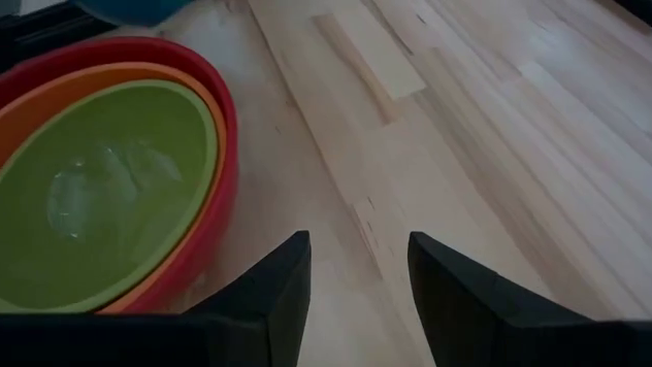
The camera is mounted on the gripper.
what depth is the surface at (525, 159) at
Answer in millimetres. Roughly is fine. 308
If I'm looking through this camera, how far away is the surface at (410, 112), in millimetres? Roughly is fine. 349
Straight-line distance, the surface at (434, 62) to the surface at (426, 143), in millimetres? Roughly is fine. 114
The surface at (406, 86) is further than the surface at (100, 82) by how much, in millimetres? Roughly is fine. 72
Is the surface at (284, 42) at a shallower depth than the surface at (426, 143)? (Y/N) N
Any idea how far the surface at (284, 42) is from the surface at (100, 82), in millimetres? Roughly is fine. 217
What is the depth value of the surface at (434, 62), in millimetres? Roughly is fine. 380
